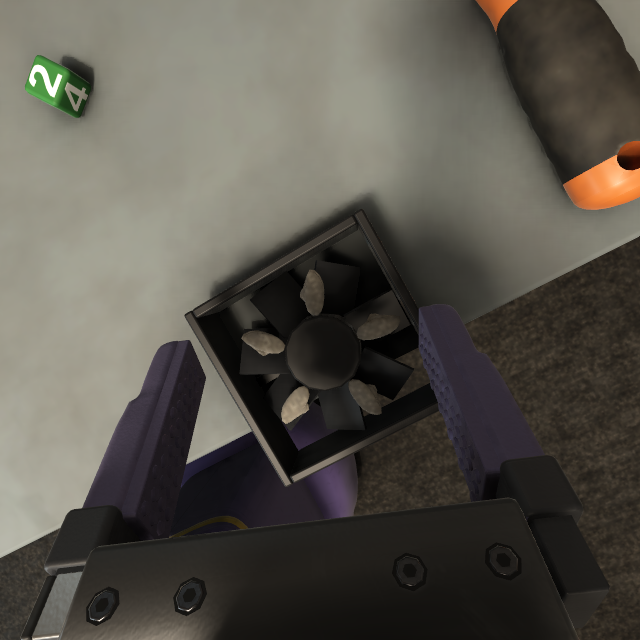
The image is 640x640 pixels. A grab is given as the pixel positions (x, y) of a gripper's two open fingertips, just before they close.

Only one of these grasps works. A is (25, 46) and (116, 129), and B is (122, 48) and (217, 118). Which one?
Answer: A

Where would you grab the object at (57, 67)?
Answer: [[14, 123], [126, 67]]

